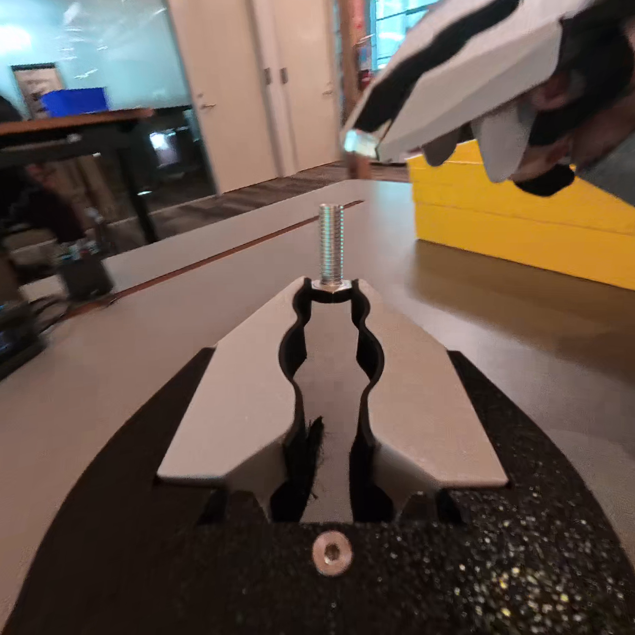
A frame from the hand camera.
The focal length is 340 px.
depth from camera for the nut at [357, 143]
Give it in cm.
Approximately 12.6 cm.

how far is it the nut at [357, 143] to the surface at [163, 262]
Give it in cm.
Approximately 44.7 cm.

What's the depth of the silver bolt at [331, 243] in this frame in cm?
Approximately 13.1 cm.

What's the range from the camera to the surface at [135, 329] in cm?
Approximately 35.1 cm.

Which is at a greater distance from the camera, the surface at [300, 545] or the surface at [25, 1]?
The surface at [25, 1].

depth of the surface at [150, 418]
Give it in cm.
Approximately 7.6 cm.

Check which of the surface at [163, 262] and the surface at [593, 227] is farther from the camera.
The surface at [163, 262].

